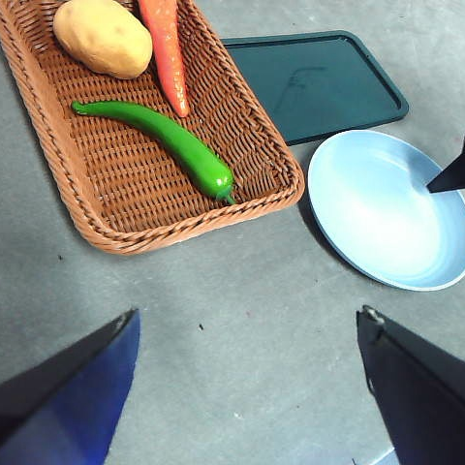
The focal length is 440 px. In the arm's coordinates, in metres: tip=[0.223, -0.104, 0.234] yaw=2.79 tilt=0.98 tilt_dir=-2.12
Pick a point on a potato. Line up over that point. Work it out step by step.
Potato: at (104, 38)
Spot straight below the gripper: (160, 454)
Offset right in the picture ≈ -0.093 m
Offset up in the picture ≈ 0.315 m
Picture right, in the arm's axes = (cos(yaw), sin(yaw)) = (cos(2.79), sin(2.79)) = (-0.939, 0.344)
Picture up, in the arm's axes = (-sin(yaw), cos(yaw)) = (-0.344, -0.939)
Move = offset right × picture right + offset up × picture up = -0.093 × (-0.939, 0.344) + 0.315 × (-0.344, -0.939) = (-0.021, -0.328) m
Goal = tip + move = (0.223, -0.104) + (-0.021, -0.328) = (0.202, -0.432) m
Distance to move = √((-0.021)² + (-0.328)²) = 0.329 m
Already lined up (within 0.02 m)? 0.329 ≥ 0.02, so no
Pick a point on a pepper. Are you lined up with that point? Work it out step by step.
Pepper: at (190, 152)
Spot straight below the gripper: (160, 454)
Offset right in the picture ≈ -0.006 m (measured parallel to the ground, though from here the point appears right of the landing spot)
Offset up in the picture ≈ 0.228 m
Picture right, in the arm's axes = (cos(yaw), sin(yaw)) = (cos(2.79), sin(2.79)) = (-0.939, 0.344)
Picture up, in the arm's axes = (-sin(yaw), cos(yaw)) = (-0.344, -0.939)
Move = offset right × picture right + offset up × picture up = -0.006 × (-0.939, 0.344) + 0.228 × (-0.344, -0.939) = (-0.073, -0.216) m
Goal = tip + move = (0.223, -0.104) + (-0.073, -0.216) = (0.150, -0.320) m
Distance to move = √((-0.073)² + (-0.216)²) = 0.228 m
Lined up (within 0.02 m)? 0.228 ≥ 0.02, so no
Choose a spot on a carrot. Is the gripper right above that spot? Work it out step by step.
Carrot: at (167, 49)
Spot straight below the gripper: (160, 454)
Offset right in the picture ≈ -0.039 m
Offset up in the picture ≈ 0.339 m
Picture right, in the arm's axes = (cos(yaw), sin(yaw)) = (cos(2.79), sin(2.79)) = (-0.939, 0.344)
Picture up, in the arm's axes = (-sin(yaw), cos(yaw)) = (-0.344, -0.939)
Move = offset right × picture right + offset up × picture up = -0.039 × (-0.939, 0.344) + 0.339 × (-0.344, -0.939) = (-0.080, -0.332) m
Goal = tip + move = (0.223, -0.104) + (-0.080, -0.332) = (0.143, -0.436) m
Distance to move = √((-0.080)² + (-0.332)²) = 0.342 m
Lined up (within 0.02 m)? 0.342 ≥ 0.02, so no
